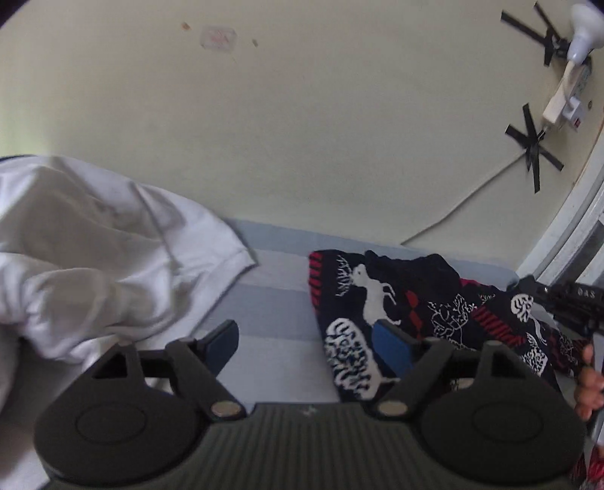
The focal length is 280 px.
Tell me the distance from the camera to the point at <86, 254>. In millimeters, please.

190mm.

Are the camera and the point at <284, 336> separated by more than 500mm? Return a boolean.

False

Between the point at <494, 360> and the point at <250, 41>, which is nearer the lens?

The point at <494, 360>.

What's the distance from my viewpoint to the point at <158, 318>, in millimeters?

193mm.

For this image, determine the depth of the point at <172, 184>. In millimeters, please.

300mm.

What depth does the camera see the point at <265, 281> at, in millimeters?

284mm.

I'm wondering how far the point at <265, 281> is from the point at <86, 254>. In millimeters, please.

179mm.

